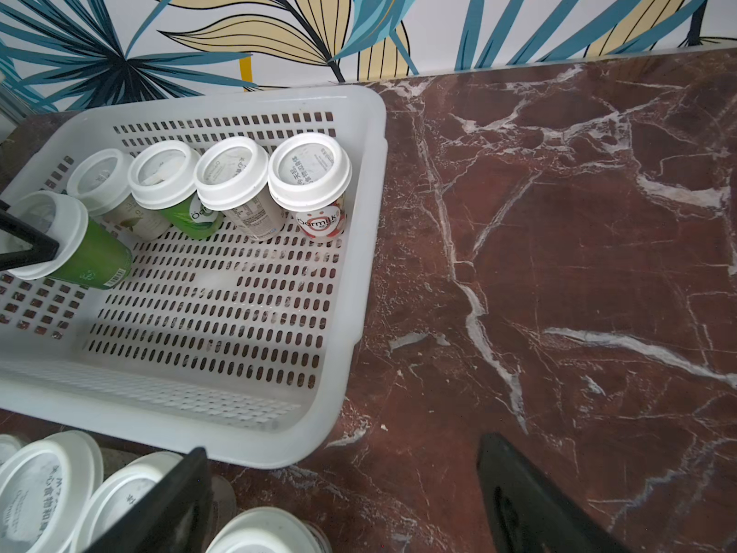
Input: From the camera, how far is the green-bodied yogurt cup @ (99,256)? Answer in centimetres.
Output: Around 26.2 cm.
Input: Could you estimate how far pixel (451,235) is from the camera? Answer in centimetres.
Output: Around 30.9 cm.
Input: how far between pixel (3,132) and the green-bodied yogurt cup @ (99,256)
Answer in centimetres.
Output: Around 61.1 cm.
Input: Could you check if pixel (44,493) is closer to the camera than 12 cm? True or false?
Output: False.
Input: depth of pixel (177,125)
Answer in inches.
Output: Around 11.9 in.
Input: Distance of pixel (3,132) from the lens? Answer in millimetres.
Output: Around 550 mm.
